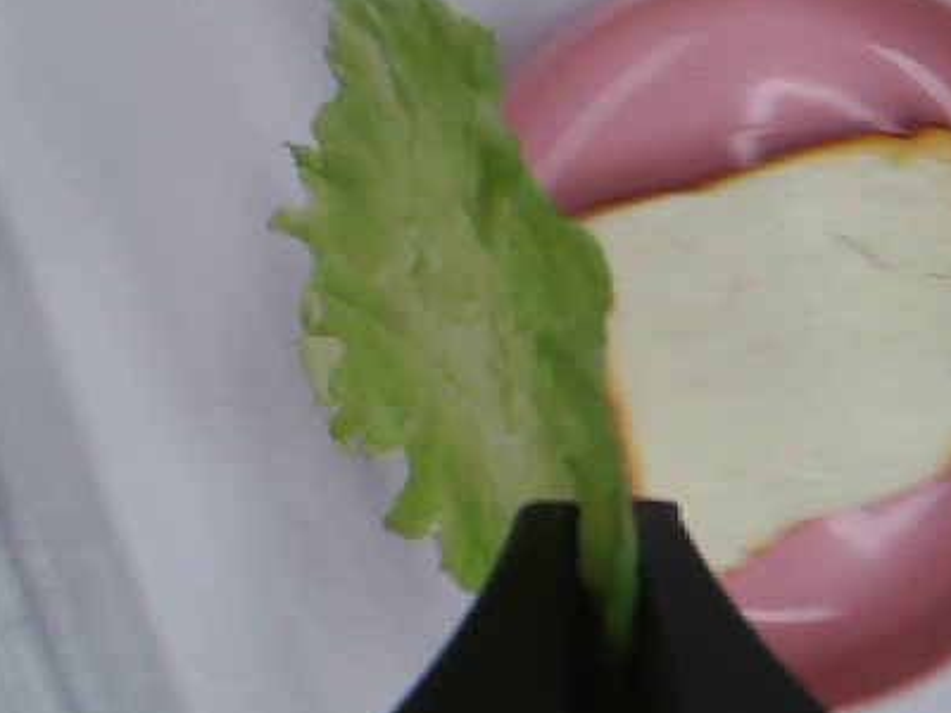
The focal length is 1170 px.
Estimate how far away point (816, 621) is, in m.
0.337
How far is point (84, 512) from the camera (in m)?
0.300
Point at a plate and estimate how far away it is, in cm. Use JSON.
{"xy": [723, 67], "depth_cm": 33.6}
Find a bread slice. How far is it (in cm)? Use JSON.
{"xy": [828, 329], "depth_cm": 31.9}
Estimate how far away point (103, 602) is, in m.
0.300
